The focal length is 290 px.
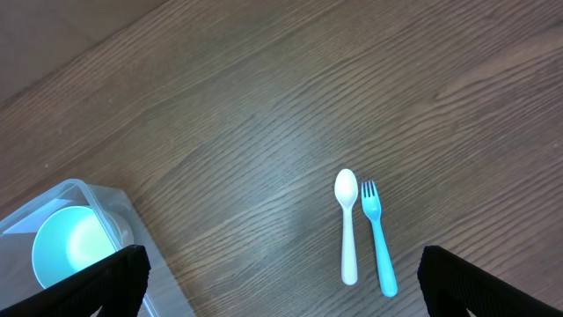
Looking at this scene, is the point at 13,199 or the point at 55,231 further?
the point at 13,199

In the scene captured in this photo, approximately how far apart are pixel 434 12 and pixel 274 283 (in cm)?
47.2

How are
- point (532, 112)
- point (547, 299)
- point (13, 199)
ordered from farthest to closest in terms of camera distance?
point (13, 199) → point (532, 112) → point (547, 299)

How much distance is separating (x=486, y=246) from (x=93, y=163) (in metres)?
0.603

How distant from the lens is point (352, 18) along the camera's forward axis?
0.448m

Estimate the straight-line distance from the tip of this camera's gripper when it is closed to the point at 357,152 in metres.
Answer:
0.349

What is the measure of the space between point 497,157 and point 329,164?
0.235 meters

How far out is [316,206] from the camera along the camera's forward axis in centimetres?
41.7

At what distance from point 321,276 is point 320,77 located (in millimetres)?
296

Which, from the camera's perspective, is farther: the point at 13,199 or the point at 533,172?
the point at 13,199

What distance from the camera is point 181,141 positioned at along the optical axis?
17.81 inches

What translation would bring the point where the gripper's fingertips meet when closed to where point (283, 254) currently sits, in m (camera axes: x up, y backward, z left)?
(-0.105, -0.319, -0.007)

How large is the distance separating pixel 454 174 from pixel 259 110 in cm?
29.8

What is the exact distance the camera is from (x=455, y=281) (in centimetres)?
7.5

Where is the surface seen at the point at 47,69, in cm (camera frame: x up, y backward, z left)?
(15.0, -48.0, 39.2)

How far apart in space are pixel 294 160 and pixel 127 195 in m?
0.269

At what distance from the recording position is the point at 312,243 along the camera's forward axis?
411 mm

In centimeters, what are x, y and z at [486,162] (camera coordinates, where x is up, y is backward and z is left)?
(-0.7, -40.0, -29.3)

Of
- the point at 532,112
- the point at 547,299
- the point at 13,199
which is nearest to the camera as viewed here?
the point at 547,299

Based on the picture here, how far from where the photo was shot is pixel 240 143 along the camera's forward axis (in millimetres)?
442

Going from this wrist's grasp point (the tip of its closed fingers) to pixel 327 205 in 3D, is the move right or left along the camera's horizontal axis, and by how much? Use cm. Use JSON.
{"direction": "right", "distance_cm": 7.1}

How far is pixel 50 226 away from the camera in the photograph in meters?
0.393

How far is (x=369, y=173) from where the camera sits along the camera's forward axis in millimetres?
415

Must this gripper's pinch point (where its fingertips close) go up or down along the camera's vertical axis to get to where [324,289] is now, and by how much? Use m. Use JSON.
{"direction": "down", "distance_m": 0.151}

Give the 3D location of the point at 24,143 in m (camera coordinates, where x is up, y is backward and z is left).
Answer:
(0.024, -0.482, 0.435)

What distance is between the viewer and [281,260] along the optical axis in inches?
16.27

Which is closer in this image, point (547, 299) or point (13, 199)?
point (547, 299)
